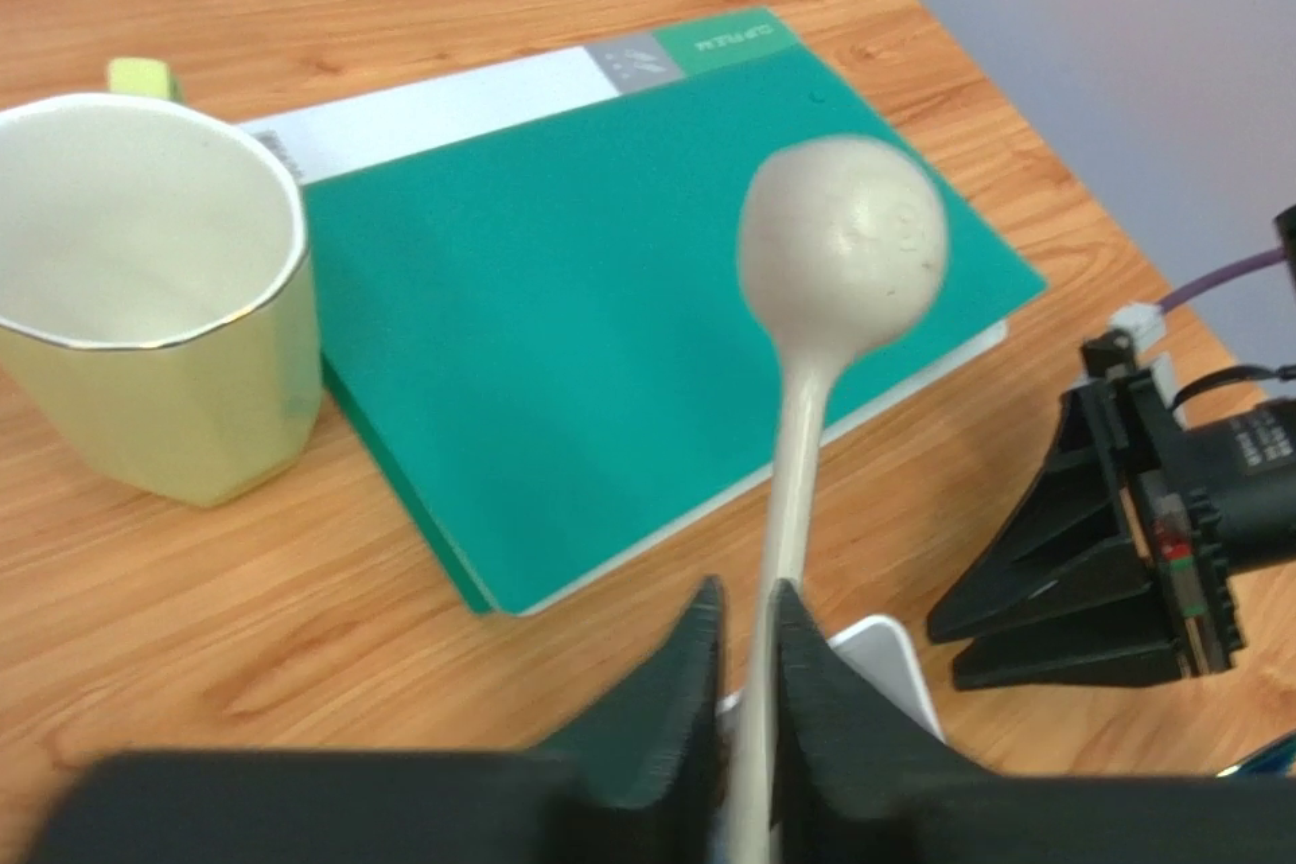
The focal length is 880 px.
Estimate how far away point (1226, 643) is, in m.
0.301
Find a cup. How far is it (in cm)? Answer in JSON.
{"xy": [108, 226], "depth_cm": 25.5}
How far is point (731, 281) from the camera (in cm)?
39.5
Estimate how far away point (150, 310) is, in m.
0.288
